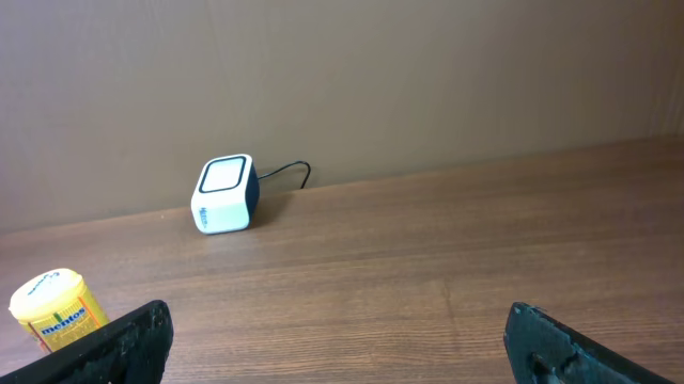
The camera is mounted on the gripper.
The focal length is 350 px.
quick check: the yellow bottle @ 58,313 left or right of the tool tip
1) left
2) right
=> 1)
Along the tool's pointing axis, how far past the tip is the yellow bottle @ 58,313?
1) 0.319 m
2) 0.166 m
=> 2)
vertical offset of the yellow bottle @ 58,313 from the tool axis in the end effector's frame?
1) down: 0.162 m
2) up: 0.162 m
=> 1)
